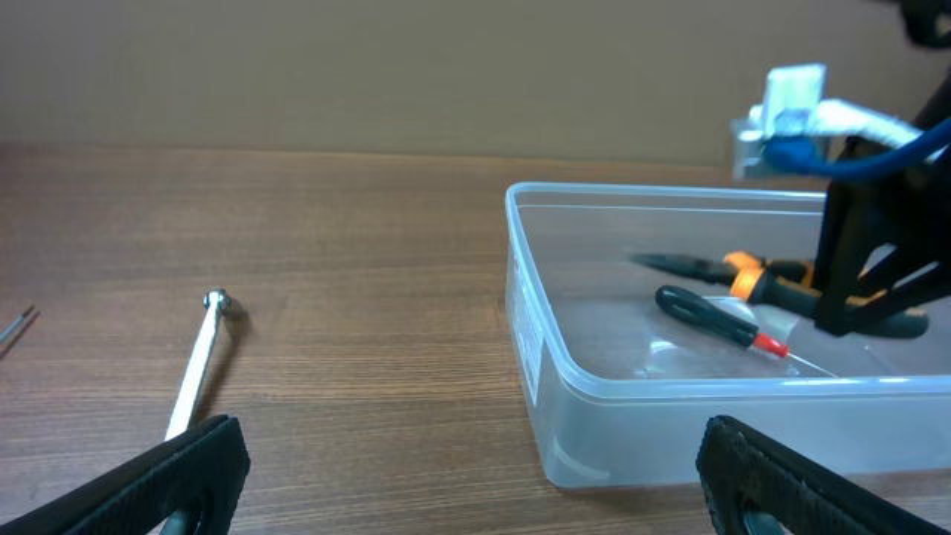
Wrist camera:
Which way should the container near x=626, y=415 slide to reach the nearer side edge of the photo, right or left? -> right
Suppose a robot must pull the screwdriver near x=681, y=303, not push it, so it lines up with the image centre. Which side of the screwdriver near x=681, y=303 should the gripper hold, right or left? -> left
